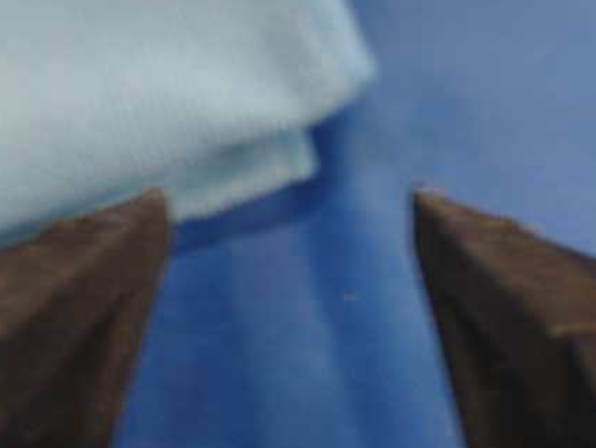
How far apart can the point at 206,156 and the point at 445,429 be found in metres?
0.08

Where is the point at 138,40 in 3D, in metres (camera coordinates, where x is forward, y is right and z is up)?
(0.198, -0.036, 0.041)

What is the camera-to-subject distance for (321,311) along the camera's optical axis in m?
0.20

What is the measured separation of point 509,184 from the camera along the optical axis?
201mm

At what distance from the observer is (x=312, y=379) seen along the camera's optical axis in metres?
0.20

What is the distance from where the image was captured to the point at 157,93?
0.643ft

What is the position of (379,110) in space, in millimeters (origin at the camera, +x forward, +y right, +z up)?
(204, 19, 26)

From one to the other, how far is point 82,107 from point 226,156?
3.4 cm

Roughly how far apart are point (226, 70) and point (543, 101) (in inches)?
2.86

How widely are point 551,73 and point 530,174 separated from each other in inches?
0.96

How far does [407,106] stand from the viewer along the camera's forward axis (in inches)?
8.04

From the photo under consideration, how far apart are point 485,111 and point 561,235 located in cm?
3.2

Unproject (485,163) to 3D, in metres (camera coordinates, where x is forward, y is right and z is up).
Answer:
(0.202, 0.042, 0.014)

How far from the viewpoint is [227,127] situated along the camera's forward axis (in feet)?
0.64

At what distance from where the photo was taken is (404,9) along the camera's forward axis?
0.682 feet

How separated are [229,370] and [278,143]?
5.1 centimetres

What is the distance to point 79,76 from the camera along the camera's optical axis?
198 mm

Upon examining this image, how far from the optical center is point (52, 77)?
19.8 centimetres
